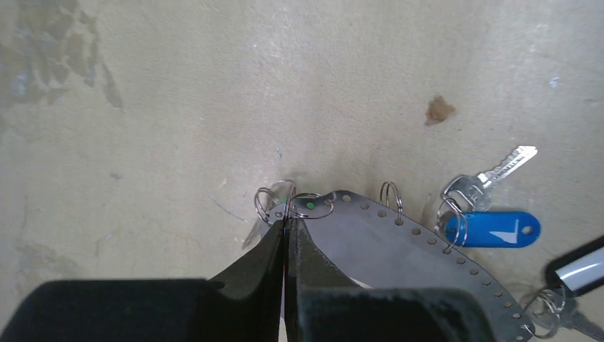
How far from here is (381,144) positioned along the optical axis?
18.2 cm

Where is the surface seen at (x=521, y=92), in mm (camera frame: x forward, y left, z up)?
(159, -112, 43)

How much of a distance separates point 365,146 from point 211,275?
150mm

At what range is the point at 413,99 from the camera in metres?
0.172

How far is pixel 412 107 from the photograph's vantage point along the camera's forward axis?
17.3cm

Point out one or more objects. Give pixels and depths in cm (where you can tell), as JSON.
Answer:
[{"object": "blue-tagged key", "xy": [492, 228], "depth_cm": 17.3}, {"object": "keyring", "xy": [399, 207]}]

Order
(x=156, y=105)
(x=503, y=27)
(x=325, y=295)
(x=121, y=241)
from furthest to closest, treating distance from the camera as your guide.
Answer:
1. (x=121, y=241)
2. (x=156, y=105)
3. (x=503, y=27)
4. (x=325, y=295)

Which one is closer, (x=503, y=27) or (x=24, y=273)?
(x=503, y=27)

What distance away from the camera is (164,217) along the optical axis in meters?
0.232

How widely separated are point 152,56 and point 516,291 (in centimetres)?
27.5

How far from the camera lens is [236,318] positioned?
1.83 inches

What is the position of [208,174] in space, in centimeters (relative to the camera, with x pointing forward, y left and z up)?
(21.5, 6.9, 0.0)

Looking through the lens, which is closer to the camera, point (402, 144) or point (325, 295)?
point (325, 295)

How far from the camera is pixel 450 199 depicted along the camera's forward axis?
17.7 centimetres

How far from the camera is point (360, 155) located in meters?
0.186

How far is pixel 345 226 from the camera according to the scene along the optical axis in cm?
17.7

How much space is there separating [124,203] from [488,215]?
0.256 meters

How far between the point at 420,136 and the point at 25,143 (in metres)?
0.310
